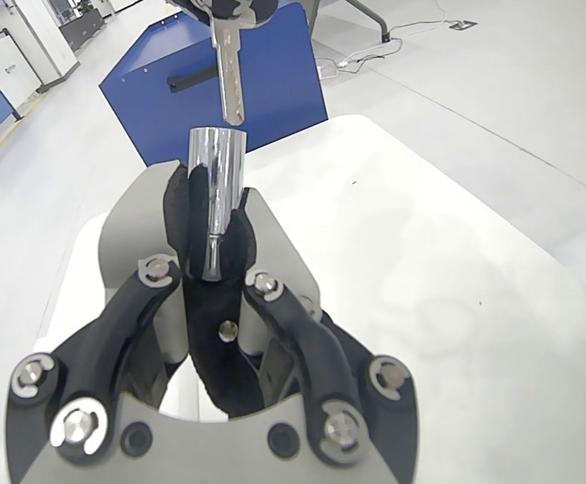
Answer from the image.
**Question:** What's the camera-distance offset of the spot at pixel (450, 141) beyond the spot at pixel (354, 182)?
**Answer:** 99.5 cm

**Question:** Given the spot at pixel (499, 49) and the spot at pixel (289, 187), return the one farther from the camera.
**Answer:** the spot at pixel (499, 49)

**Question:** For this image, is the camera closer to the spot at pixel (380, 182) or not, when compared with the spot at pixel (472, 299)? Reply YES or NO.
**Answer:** NO

